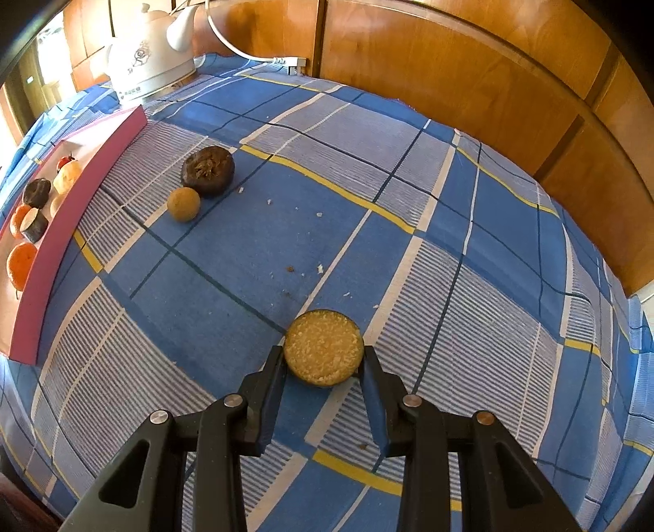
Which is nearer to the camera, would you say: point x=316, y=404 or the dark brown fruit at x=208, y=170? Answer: I'd say point x=316, y=404.
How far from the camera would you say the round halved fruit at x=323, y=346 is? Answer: 10.7 cm.
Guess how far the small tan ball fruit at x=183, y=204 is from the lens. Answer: Close to 13.9 cm.
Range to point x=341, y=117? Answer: Point x=341, y=117 sits about 22.5 cm away.
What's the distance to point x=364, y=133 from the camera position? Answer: The camera is 21.5 cm from point x=364, y=133.
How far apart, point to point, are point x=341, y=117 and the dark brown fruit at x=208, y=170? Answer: It comes to 16.1 cm.
